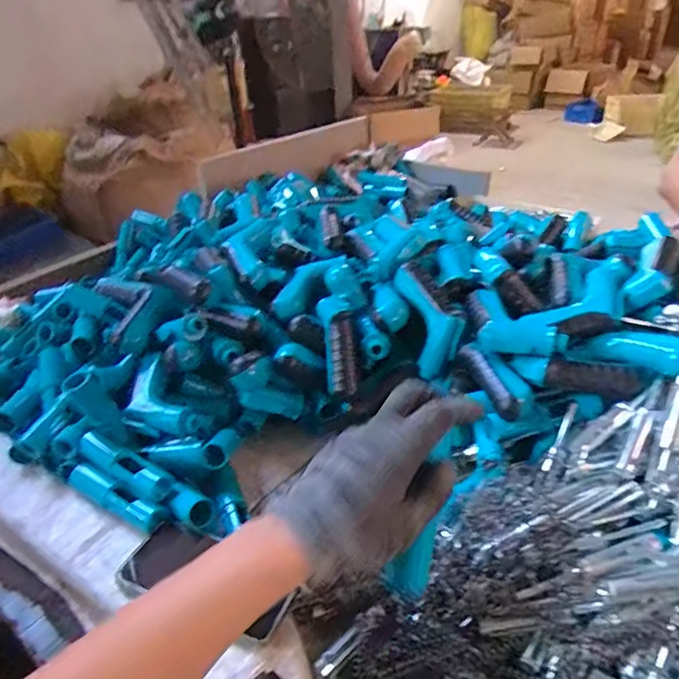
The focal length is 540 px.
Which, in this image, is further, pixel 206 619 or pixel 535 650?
pixel 535 650

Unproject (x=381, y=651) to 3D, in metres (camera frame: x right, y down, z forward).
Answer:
(0.035, 0.261, 0.449)

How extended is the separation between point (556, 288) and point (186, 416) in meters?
0.459

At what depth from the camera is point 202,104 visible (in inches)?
100.57

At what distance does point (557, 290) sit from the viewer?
64.0 centimetres

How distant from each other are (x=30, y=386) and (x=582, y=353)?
0.662 meters

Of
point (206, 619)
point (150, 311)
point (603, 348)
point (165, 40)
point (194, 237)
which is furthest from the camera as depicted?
point (165, 40)

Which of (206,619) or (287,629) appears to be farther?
(287,629)

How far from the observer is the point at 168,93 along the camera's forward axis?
2511 mm

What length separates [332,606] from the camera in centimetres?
48.7

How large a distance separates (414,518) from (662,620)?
0.797 feet

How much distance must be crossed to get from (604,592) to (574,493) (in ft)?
0.322

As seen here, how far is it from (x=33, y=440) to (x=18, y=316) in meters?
0.302

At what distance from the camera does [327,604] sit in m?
0.488

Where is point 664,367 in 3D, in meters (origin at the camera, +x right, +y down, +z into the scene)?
(0.326, 0.028, 0.539)

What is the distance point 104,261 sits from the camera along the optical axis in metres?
1.021

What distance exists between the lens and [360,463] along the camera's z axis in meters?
0.331

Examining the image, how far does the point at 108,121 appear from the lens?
232.7 cm

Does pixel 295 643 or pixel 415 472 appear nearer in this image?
pixel 415 472

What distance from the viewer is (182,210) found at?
1012mm

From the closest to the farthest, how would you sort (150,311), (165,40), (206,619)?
(206,619) → (150,311) → (165,40)

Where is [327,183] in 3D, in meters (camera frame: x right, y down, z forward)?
(-0.029, -0.385, 1.325)

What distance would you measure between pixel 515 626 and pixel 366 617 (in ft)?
0.405
